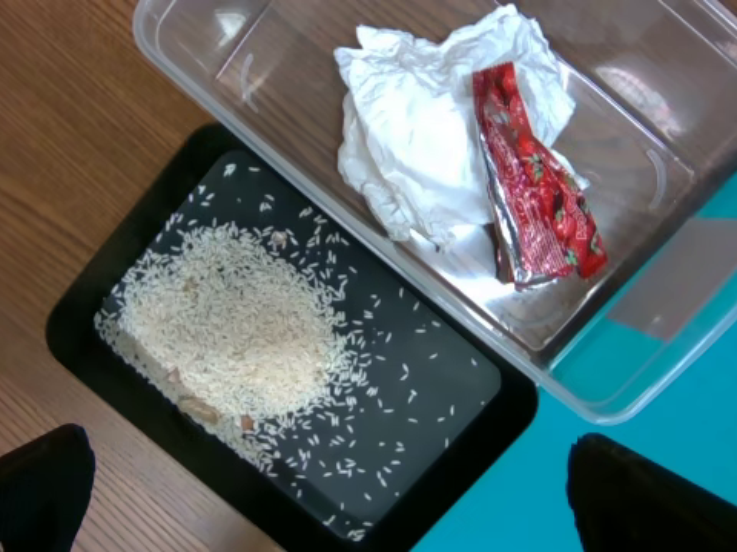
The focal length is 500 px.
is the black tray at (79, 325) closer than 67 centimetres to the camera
yes
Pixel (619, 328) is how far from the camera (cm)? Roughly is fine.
31 centimetres
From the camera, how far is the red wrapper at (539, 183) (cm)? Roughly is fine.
29 centimetres
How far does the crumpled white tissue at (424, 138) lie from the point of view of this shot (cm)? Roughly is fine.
30 centimetres
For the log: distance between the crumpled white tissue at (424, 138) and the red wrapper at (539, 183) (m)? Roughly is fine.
0.07 metres
